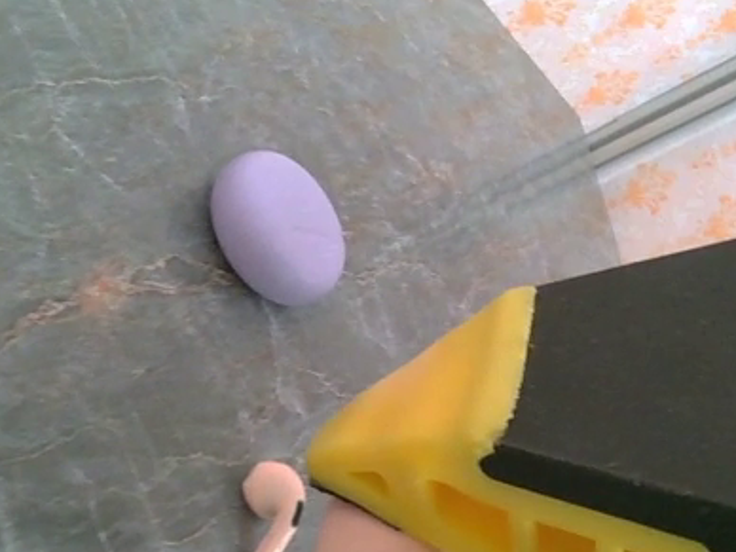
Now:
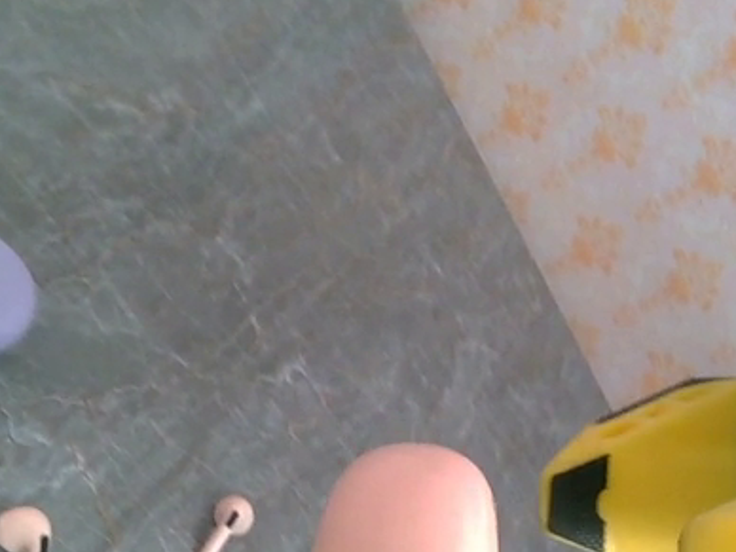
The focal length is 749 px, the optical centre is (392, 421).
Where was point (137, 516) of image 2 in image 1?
hidden
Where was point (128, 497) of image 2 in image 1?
hidden
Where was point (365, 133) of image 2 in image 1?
hidden
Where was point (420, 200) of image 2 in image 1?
hidden
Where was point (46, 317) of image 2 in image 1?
[326, 298]
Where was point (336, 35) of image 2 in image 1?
[559, 190]
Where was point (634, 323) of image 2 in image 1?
out of view
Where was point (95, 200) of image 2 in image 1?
[380, 220]
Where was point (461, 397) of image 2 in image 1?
out of view
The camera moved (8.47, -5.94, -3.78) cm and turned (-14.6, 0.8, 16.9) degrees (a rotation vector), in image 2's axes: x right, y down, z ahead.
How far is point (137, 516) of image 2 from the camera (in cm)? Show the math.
Match in image 1: hidden, so can't triangulate
Estimated depth: about 28.2 cm
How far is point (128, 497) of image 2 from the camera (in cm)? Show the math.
Match in image 1: hidden, so can't triangulate
Estimated depth: about 28.3 cm
